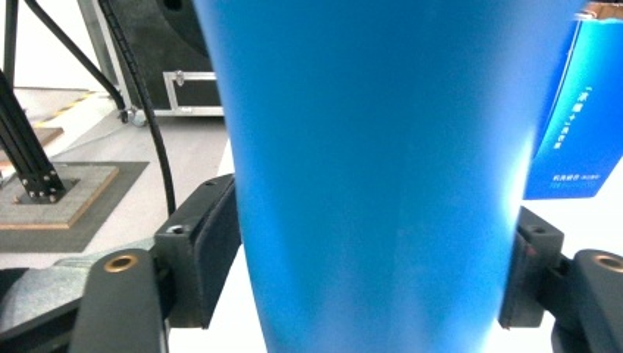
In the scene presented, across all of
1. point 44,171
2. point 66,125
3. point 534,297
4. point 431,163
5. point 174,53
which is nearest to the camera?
point 431,163

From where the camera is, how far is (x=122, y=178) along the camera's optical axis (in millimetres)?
1595

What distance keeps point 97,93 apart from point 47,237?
180.4 cm

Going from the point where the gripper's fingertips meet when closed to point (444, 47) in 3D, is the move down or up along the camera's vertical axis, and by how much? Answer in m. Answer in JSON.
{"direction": "up", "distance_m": 0.025}

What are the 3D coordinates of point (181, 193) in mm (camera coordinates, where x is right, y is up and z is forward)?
(-594, -80, 1463)

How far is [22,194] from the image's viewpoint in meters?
1.410

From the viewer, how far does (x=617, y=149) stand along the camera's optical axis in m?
0.285

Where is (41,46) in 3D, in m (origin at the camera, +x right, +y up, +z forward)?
(-2.120, 1.021, 2.499)

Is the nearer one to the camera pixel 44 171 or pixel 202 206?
pixel 202 206

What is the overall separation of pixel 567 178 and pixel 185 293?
356mm

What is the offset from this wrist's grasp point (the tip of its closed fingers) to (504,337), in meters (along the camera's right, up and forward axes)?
(0.112, -0.095, 0.086)

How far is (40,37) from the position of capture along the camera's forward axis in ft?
8.073

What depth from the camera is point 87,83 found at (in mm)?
2653

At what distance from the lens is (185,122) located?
2100mm

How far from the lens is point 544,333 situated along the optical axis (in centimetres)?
20.1

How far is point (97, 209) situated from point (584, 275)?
166.2 centimetres

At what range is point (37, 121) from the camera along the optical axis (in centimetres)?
215.3

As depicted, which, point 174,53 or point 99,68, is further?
point 99,68

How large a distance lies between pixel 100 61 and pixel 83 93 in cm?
63.9

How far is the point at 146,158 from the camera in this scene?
1764 millimetres

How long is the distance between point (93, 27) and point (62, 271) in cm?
249.0

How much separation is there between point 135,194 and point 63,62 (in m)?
1.894

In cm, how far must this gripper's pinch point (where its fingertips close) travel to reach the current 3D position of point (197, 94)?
206.3

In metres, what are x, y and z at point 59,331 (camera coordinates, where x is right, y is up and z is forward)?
(-0.049, -0.030, 0.061)

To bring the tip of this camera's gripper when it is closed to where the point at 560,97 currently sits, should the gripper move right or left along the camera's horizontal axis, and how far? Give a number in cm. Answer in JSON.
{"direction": "right", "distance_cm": 19.0}

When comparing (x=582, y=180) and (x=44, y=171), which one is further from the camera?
(x=44, y=171)

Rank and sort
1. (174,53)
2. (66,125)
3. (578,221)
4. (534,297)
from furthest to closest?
(66,125), (174,53), (578,221), (534,297)
